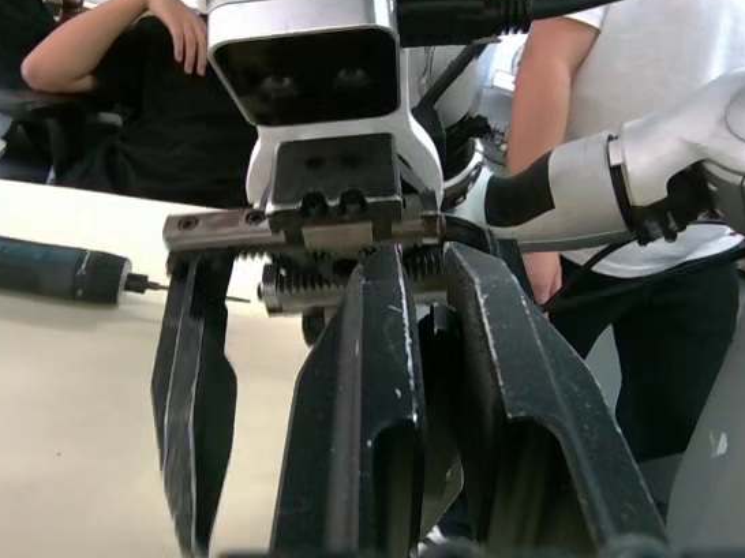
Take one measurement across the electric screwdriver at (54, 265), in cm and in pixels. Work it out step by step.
Actual size ≈ 3.7 cm
Edges: (50, 296), (57, 245)
Size in pixels = √((57 − 50)² + (296 − 245)²) = 51 px
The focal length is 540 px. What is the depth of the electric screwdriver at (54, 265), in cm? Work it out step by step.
Distance = focal length × actual size / size in pixels = 540 × 3.7 / 51 = 39.2 cm
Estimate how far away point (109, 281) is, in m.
0.395
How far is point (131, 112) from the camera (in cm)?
105.6
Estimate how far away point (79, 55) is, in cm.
98.1
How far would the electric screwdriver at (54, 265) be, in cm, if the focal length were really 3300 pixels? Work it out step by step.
Distance = focal length × actual size / size in pixels = 3300 × 3.7 / 51 = 239.4 cm
